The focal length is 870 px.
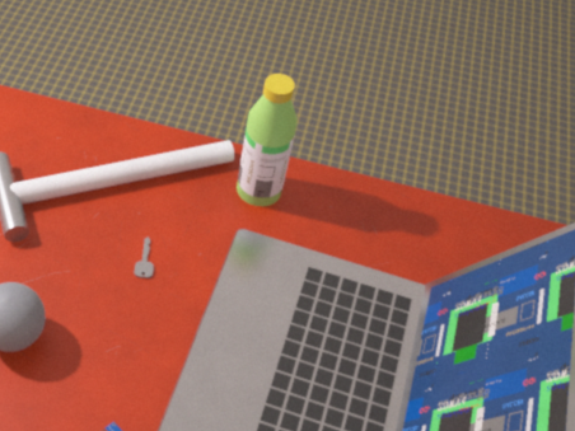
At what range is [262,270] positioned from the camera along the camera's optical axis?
0.93 metres

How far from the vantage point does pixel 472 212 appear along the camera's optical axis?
1.04 meters

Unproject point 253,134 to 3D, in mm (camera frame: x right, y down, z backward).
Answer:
(-36, -85, -917)

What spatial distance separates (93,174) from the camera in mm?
956

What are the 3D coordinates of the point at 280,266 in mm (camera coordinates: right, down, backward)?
(-8, 54, -934)

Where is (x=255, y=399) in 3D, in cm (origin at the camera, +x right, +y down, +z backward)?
(-3.1, 17.5, -83.1)

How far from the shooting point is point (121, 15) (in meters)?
2.33

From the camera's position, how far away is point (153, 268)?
0.92 meters

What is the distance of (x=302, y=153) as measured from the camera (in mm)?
2108

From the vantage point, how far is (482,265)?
894 mm

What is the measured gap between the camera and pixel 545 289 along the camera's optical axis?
80.2 centimetres

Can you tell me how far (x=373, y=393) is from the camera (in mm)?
857
